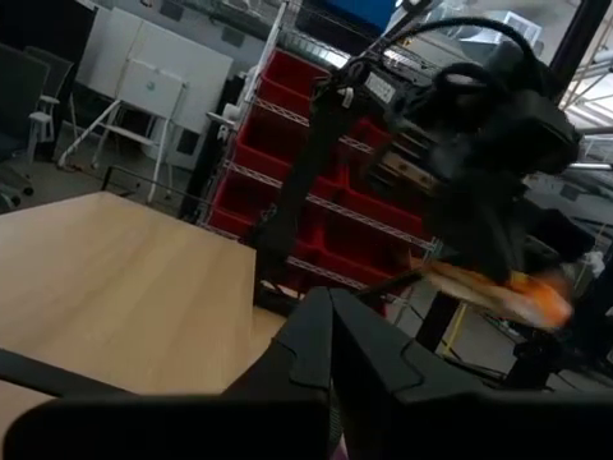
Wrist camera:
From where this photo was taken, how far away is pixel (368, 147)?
Looks like 85.9 inches.
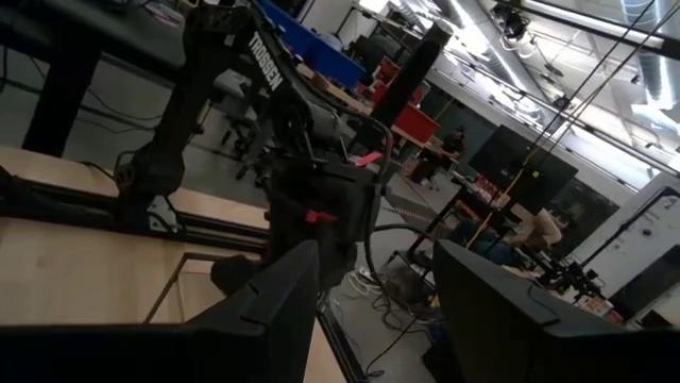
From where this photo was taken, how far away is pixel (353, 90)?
Looks like 111.4 inches.
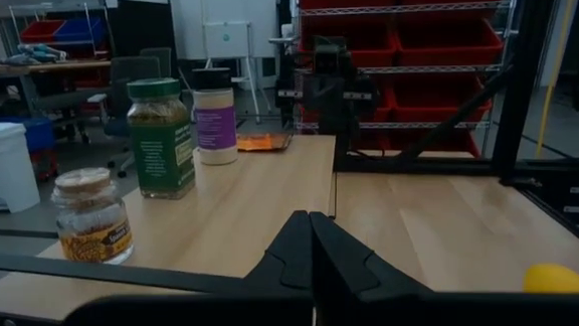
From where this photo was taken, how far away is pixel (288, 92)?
Looks like 24.7 inches.
